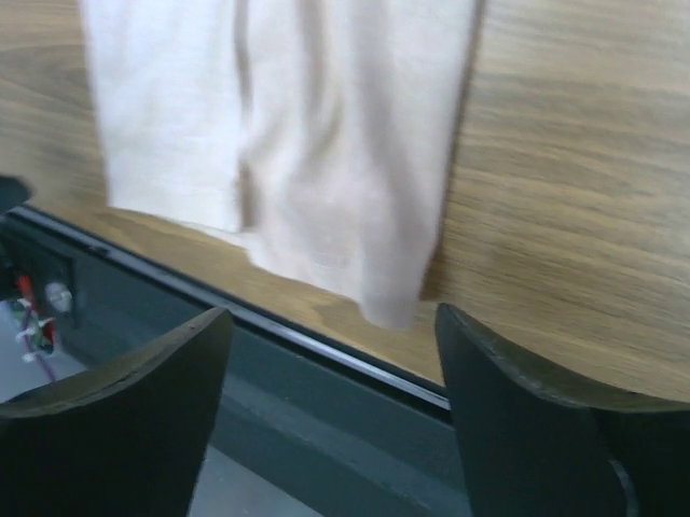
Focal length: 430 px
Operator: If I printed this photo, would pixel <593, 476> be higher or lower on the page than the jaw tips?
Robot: Pixel <593, 476> is lower in the photo.
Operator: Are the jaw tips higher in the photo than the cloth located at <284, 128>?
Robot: No.
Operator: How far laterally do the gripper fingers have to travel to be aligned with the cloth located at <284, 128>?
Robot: That's 0.024 meters to the left.
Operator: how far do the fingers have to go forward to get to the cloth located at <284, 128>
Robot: 0.097 meters forward.
